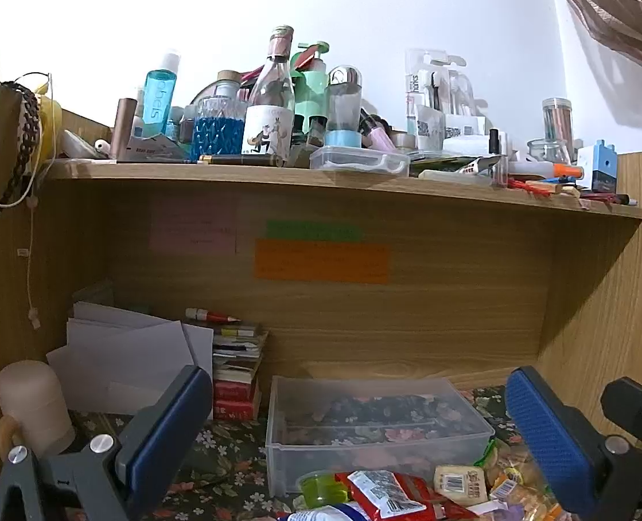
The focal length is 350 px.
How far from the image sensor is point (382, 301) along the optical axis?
549 mm

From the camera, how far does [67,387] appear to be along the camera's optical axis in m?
0.35

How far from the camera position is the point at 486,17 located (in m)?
0.50

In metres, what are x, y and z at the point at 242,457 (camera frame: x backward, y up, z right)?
(-0.372, -0.236, -0.100)

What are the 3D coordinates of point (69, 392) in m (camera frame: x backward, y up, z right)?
(-0.349, -0.166, -0.333)

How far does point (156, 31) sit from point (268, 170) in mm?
443

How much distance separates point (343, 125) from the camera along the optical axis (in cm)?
40.8

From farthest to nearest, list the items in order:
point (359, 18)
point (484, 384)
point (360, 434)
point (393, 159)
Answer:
point (484, 384) > point (359, 18) > point (360, 434) > point (393, 159)

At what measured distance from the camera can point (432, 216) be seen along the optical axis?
532 mm

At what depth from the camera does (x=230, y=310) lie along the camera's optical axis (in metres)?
0.54

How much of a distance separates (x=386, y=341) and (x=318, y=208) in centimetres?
23.9

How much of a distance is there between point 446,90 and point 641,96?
332 mm

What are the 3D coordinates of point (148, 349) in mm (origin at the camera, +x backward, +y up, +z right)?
(-397, -110, -219)

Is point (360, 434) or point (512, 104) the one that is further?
point (512, 104)

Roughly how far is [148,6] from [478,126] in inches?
24.44

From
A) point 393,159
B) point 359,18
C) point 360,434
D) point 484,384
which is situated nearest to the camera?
point 393,159

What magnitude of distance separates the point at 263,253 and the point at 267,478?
31.8cm

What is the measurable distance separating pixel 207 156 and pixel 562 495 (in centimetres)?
34.3

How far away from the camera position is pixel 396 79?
0.51 m

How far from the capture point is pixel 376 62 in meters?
0.51

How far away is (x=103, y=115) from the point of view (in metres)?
0.49

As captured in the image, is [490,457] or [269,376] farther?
[269,376]

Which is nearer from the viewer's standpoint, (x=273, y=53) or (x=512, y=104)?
(x=273, y=53)
